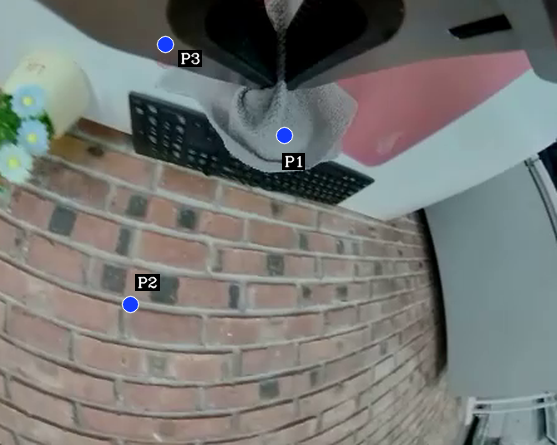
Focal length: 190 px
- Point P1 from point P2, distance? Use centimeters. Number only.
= 31
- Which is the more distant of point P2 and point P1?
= point P2
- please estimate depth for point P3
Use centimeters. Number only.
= 4
